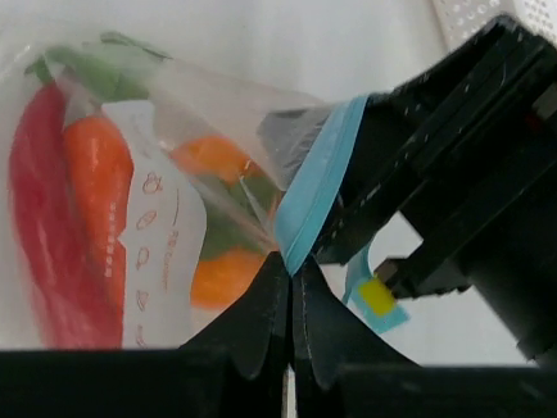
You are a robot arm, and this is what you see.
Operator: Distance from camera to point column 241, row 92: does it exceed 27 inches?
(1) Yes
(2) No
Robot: (2)
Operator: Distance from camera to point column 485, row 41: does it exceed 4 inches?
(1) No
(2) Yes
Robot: (2)
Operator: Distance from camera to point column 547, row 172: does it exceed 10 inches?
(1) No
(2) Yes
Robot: (1)
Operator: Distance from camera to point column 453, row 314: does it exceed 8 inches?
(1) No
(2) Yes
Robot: (2)
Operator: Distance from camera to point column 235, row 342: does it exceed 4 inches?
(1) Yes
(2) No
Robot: (2)
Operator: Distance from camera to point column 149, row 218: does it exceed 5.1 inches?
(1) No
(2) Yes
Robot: (2)
